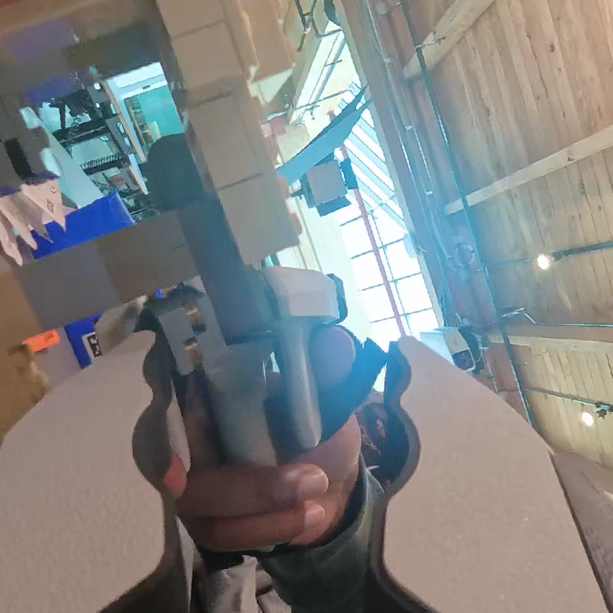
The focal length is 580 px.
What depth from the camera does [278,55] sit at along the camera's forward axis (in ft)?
0.408

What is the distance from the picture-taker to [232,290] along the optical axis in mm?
135

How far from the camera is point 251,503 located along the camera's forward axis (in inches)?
8.58

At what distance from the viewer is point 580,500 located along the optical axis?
82mm

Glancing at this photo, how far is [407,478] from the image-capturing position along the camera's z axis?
3.33 inches

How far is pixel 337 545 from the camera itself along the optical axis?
27.1 centimetres

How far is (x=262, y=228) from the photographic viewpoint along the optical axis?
119 mm

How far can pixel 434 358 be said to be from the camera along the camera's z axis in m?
0.116
